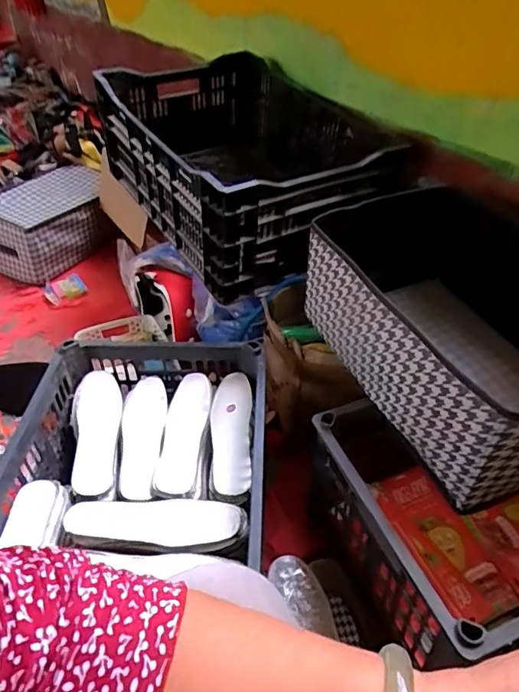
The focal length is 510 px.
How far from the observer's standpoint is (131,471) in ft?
2.445

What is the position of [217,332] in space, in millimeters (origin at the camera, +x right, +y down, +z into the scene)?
(-89, -28, 1065)

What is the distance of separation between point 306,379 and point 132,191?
67.3 cm

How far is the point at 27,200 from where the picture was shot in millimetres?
1543

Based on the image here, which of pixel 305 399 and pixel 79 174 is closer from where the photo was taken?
pixel 305 399

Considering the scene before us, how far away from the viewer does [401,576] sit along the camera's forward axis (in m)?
0.605

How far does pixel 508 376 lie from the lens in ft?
2.546

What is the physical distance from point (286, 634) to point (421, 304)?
71.9 centimetres

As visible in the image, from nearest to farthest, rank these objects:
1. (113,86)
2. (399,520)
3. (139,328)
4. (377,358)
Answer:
(377,358) < (399,520) < (113,86) < (139,328)

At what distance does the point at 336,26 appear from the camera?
0.955 metres

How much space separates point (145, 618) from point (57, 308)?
1344 mm

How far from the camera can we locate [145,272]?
1223 mm

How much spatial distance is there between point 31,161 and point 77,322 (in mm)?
853

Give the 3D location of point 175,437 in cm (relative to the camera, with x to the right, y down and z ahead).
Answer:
(-13.0, 14.2, 79.2)

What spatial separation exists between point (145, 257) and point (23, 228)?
48.6 cm

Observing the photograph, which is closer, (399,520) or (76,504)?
(76,504)

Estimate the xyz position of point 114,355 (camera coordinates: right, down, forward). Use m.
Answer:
(-0.251, 0.017, 0.882)

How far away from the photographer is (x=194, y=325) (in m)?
1.110

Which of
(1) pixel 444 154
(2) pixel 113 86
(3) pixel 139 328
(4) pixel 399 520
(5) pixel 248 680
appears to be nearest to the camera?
(5) pixel 248 680

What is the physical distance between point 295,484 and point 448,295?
0.421 m

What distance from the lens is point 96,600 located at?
0.268m

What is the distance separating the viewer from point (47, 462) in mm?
778

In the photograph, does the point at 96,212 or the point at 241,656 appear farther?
the point at 96,212
